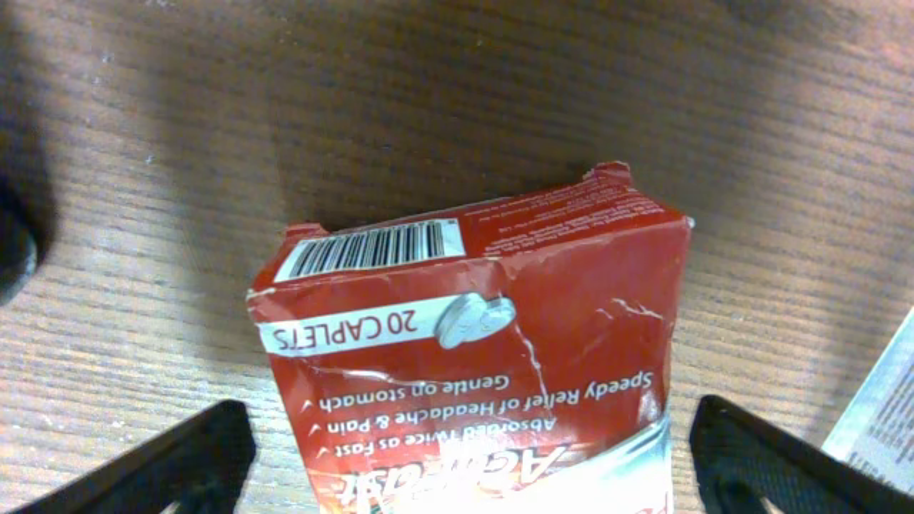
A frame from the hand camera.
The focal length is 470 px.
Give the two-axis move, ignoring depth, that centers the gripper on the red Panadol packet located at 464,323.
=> 0.1 inches to the right, 1.3 inches up
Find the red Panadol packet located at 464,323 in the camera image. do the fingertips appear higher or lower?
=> lower
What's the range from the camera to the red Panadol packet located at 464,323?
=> approximately 2.8 inches
